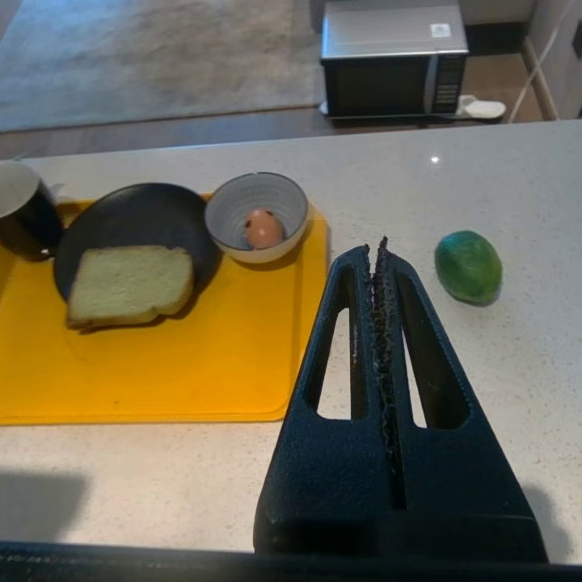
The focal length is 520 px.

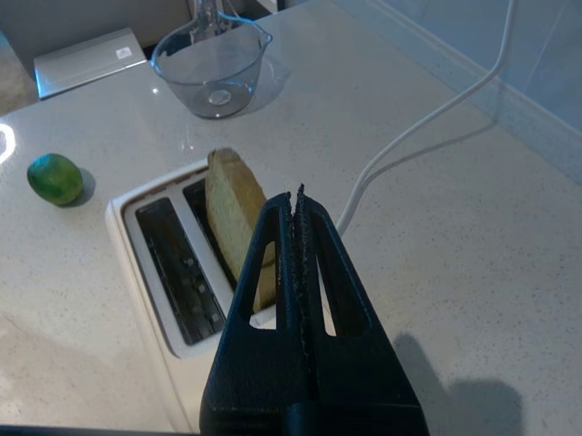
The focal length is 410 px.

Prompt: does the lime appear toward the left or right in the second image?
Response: left

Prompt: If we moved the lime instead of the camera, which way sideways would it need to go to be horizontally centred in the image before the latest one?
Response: left

